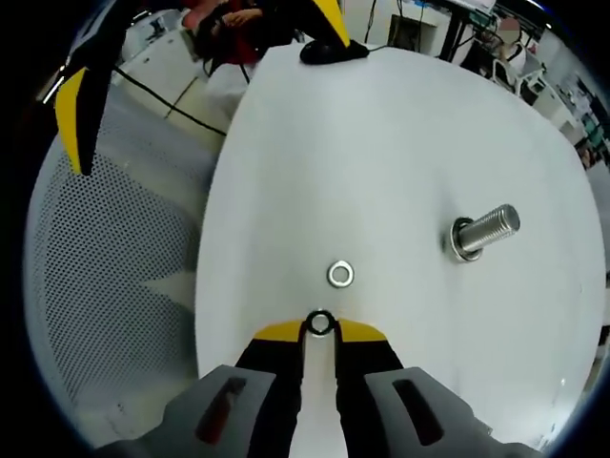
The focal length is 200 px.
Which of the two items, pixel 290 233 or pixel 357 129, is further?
pixel 357 129

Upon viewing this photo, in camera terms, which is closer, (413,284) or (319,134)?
(413,284)

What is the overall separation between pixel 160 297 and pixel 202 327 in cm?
4.4

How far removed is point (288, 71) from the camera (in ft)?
0.71

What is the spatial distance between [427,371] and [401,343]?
0.04m

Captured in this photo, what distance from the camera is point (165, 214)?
0.14m

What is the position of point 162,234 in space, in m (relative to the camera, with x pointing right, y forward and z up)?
(-0.125, 0.136, 0.000)

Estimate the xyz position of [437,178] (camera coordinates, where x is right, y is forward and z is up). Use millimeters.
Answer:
(113, 151, 49)

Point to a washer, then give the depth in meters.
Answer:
(313,322), 0.125 meters

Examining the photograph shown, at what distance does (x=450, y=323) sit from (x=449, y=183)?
120 millimetres

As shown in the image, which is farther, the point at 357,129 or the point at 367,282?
the point at 357,129

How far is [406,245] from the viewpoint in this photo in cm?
13.7

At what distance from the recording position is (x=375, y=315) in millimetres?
126

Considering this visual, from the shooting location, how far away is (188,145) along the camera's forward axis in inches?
5.96

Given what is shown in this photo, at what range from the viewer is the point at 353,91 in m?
0.19

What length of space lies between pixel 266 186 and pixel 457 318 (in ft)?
0.62

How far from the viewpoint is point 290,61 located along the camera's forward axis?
22.5 cm

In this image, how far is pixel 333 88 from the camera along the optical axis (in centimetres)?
19.4
